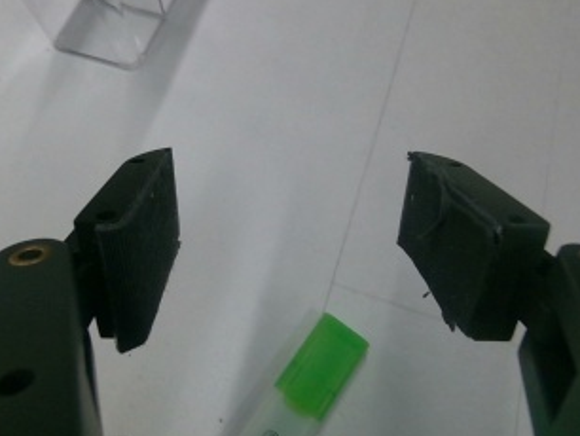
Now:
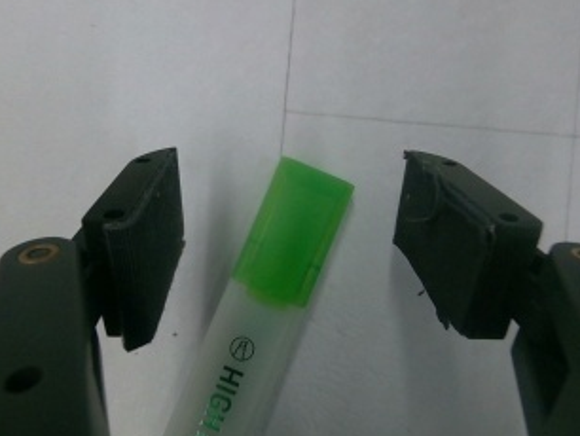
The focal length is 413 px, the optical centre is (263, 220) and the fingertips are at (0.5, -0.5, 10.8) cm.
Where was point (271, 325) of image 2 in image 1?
[296, 426]
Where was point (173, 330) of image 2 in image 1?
[219, 416]
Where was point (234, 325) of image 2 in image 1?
[268, 423]
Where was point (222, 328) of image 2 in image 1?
[259, 421]
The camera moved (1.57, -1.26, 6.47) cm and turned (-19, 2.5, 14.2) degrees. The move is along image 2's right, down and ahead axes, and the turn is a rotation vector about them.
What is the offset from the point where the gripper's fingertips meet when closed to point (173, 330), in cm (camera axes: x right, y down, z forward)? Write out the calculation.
In image 1: (219, 416)
Lens distortion: small
With the camera's turn undone = (219, 416) rotated by (19, -2.5, -14.2) degrees = (235, 274)
Shift in x = 235 − 173 = 62 px
Pixels from centre = 235 − 263 = -28 px
Depth = (focal length × move right − pixels from centre × move ahead) / shift = (413 × 1.57 − (-28) × 6.47) / 62 = (648.41 − (-181.16)) / 62 = 829.57 / 62 = 13.4 cm
Right of the camera = (x − centre x) × depth / focal length = (173 − 263) × 13.4 / 413 = -2.9 cm
Down from the camera = (y − centre y) × depth / focal length = (330 − 220) × 13.4 / 413 = 3.6 cm
From the fingertips = (right, down, depth) − fingertips = (-2.9, 3.6, 13.4) − (0.5, -0.5, 10.8) = (-3.4, 4.1, 2.6) cm
Between the fingers? no
